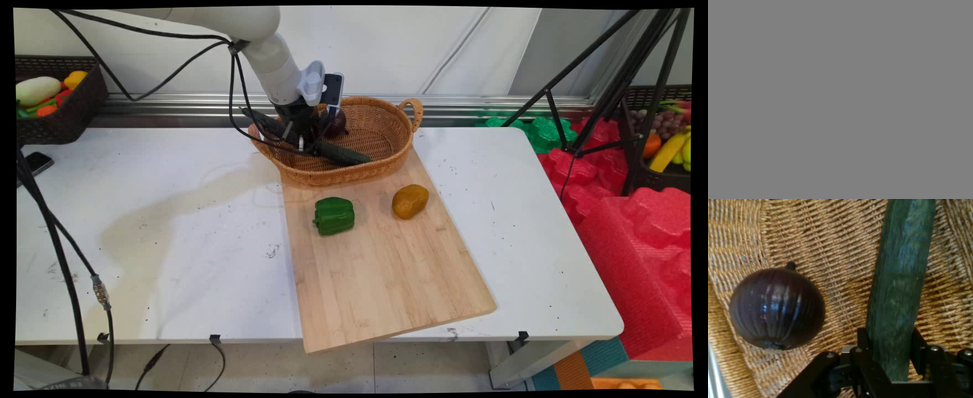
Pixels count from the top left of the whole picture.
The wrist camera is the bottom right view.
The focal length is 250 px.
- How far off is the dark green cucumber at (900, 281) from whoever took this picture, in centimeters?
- 17.6 cm
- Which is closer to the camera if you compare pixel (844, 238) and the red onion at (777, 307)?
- the red onion at (777, 307)
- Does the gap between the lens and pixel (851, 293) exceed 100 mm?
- yes
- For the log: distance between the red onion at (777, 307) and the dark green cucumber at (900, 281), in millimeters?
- 93 mm
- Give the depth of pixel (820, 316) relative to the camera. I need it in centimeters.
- 21.6 cm
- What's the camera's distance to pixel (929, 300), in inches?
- 8.7 in
